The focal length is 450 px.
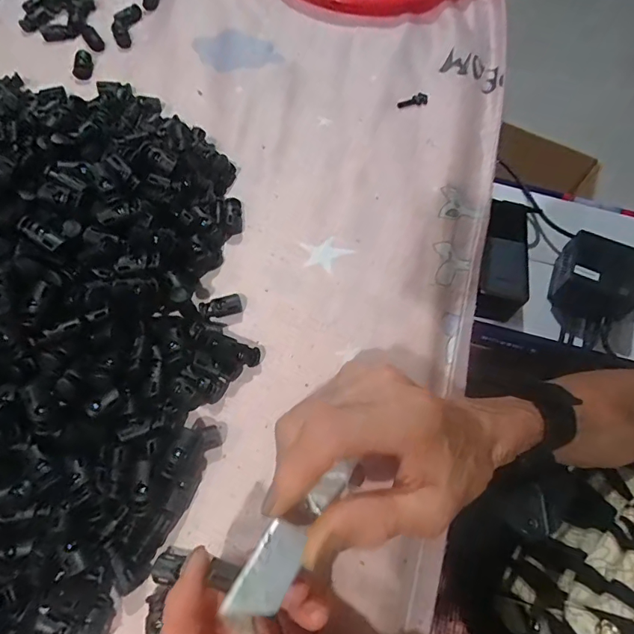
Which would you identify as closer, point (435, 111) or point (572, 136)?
point (435, 111)

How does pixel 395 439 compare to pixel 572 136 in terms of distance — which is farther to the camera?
pixel 572 136

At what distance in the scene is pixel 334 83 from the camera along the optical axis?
1.354ft

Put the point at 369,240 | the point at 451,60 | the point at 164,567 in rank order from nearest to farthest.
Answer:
the point at 164,567, the point at 369,240, the point at 451,60

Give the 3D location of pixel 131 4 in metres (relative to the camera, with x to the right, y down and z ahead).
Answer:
(-0.181, -0.304, 0.433)

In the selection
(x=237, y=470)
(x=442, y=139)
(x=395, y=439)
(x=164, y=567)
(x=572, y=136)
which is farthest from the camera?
(x=572, y=136)

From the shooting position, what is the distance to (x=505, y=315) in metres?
0.479

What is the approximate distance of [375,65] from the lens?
16.63 inches

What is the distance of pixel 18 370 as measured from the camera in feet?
0.751

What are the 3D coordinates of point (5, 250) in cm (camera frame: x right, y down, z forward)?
(-17.1, -3.7, 24.4)

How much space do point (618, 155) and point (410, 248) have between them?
3.893 feet

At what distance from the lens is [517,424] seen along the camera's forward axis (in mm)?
254

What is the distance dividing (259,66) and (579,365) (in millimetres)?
454

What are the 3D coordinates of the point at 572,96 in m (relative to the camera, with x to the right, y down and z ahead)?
(0.590, -0.510, 1.029)

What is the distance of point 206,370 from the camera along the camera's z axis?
0.270 meters

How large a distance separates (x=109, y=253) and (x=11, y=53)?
0.931 ft

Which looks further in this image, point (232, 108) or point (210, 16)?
point (210, 16)

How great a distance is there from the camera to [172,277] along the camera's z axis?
0.288 metres

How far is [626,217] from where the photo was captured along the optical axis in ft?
1.871

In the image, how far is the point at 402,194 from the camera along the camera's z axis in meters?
0.356

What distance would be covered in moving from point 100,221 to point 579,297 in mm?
463

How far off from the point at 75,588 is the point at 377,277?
0.251 m

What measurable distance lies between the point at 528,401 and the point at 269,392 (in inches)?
6.56
